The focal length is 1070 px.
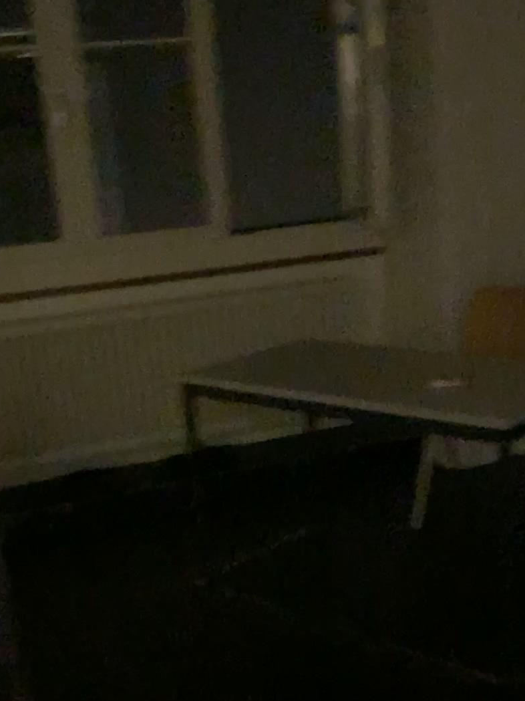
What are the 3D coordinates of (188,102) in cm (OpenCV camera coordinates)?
(-30, -101, 444)

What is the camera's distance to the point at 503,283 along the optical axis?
4.53m

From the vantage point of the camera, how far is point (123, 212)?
4433mm

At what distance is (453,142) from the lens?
436 centimetres

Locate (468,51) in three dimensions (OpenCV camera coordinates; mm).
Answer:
(815, -1174, 4318)

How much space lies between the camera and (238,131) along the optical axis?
4.52 meters

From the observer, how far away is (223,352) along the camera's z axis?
4.47 m

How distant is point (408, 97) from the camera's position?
4368 millimetres

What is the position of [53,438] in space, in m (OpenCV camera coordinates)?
(-0.84, 0.35, 4.31)

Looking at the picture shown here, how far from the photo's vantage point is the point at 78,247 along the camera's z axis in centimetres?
437

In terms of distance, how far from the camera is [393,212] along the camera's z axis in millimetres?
4542

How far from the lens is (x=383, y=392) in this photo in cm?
298
